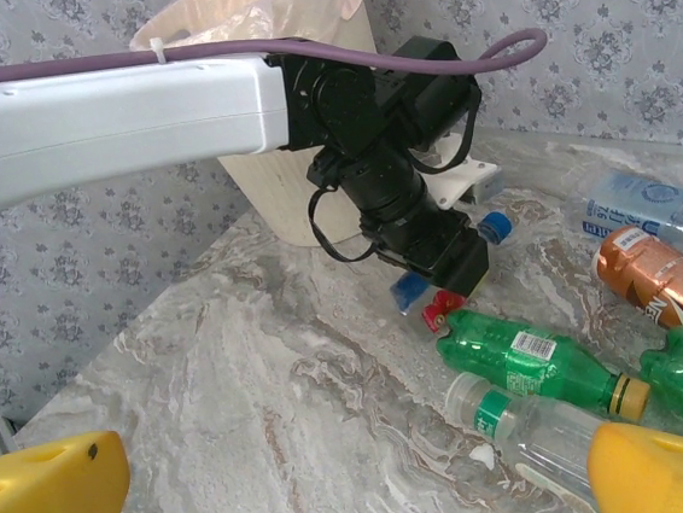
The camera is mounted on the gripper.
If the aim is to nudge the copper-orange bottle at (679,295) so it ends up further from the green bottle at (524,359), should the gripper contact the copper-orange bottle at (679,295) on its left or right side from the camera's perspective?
left
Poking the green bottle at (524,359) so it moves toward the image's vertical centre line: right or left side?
right
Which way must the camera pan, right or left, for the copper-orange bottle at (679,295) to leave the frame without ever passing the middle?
left
